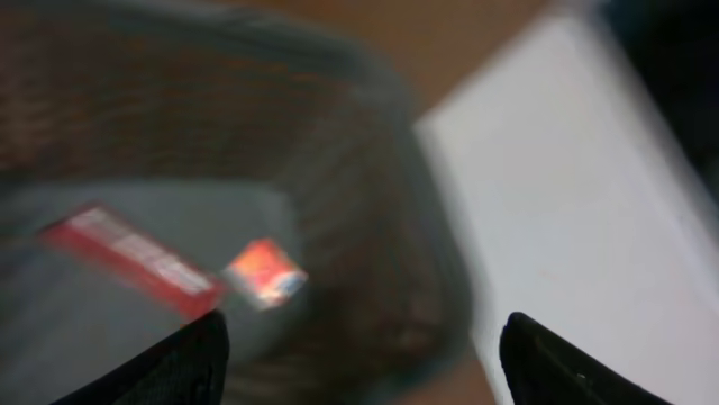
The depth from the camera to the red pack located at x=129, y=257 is 0.389 m.
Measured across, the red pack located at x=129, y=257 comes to 0.049 m.
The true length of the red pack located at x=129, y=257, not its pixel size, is 0.178 m.
